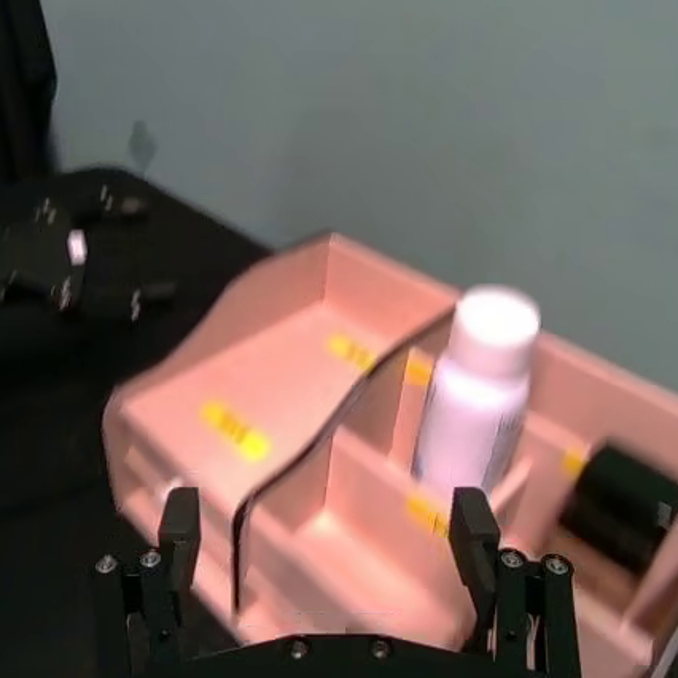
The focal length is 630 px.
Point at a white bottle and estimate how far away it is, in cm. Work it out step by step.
Pixel: (476, 405)
Opposite edges: (432, 382), (526, 406)
Size in pixels = √((526 − 432)² + (406 − 382)²) = 97 px
Actual size ≈ 4.1 cm
Depth = focal length × actual size ÷ size in pixels = 630 × 4.1 ÷ 97 = 26.6 cm
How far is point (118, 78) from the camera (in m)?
0.822
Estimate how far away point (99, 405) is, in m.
0.476
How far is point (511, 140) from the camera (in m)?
0.465
